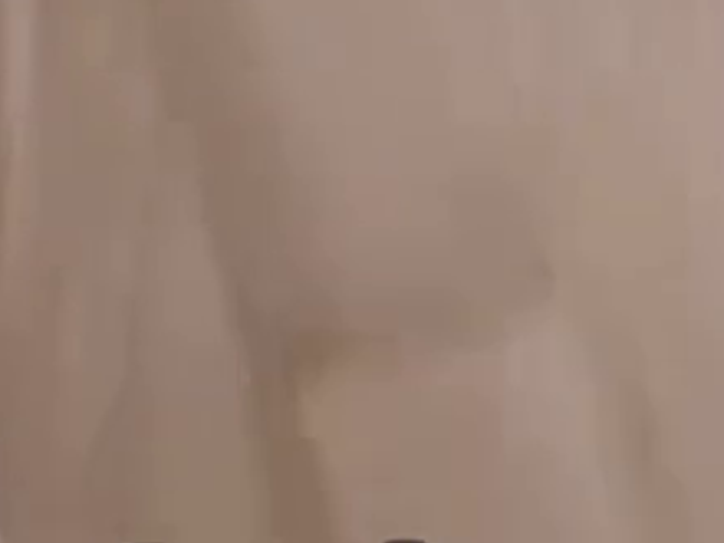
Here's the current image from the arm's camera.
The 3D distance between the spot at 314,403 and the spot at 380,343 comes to 1.3 cm.
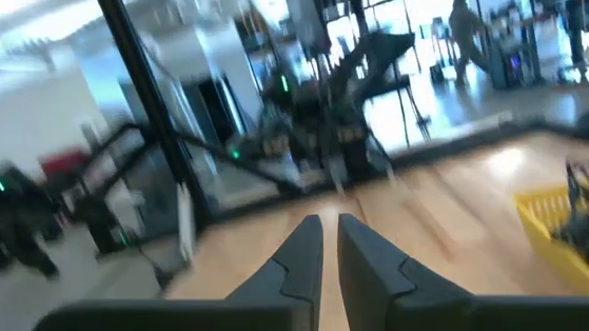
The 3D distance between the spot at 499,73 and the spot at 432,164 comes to 435.0 cm.
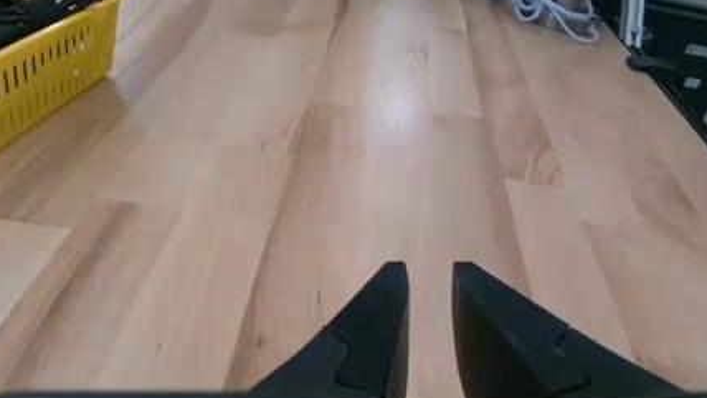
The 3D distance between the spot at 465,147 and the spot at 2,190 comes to 27.7 cm.
